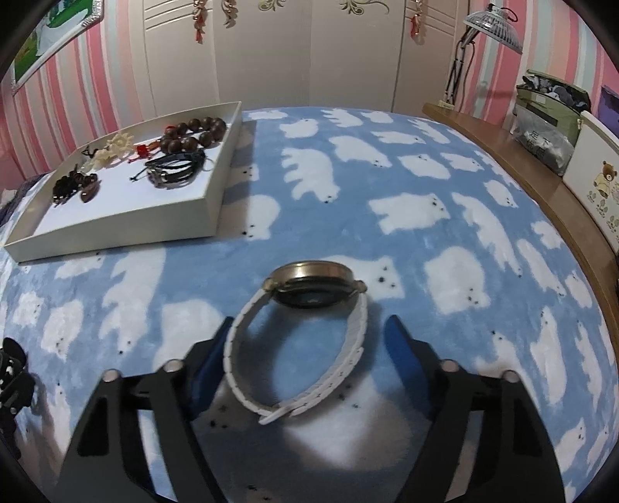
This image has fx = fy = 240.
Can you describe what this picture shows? A watch with a pale strap stands between two dark gripper fingers on a blue cloth with white bear shapes, with a white tray of beaded jewelry behind it and a pink striped wall in the background.
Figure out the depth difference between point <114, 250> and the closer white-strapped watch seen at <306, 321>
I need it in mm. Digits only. 23
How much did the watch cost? I can't tell the watch's price from the photo.
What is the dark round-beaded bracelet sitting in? A shallow white tray
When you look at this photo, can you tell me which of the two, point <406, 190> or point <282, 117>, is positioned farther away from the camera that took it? point <282, 117>
